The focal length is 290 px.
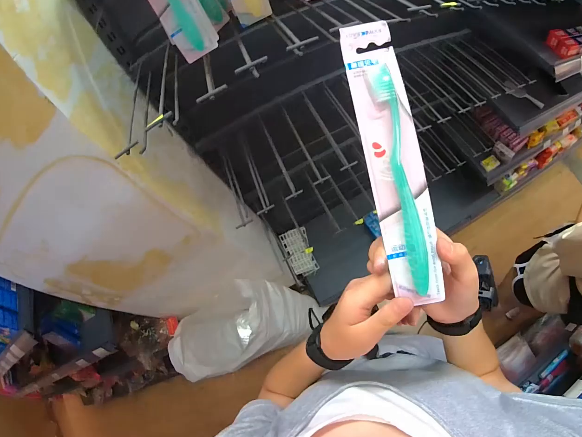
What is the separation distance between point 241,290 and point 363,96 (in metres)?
0.719

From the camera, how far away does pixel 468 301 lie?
0.697 feet

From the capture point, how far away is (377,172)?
200mm

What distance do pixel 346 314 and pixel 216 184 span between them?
2.056 ft

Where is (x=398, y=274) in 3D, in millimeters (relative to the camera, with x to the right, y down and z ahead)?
(80, 43, 203)

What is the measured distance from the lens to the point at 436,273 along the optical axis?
19.2cm

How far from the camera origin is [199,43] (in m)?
0.260

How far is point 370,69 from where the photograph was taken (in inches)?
7.37

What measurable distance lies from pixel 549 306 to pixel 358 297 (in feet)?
2.173

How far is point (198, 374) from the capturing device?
2.781 feet

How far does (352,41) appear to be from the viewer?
0.622 ft

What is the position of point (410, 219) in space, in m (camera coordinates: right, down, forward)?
(0.082, 0.001, 0.185)

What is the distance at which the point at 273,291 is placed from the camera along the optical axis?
1008mm

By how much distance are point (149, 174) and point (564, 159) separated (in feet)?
7.186

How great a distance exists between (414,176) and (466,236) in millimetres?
1357

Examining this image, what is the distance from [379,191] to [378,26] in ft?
0.438

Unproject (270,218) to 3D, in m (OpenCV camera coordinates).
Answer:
(-0.093, 0.000, 1.287)

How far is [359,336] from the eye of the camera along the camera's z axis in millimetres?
220
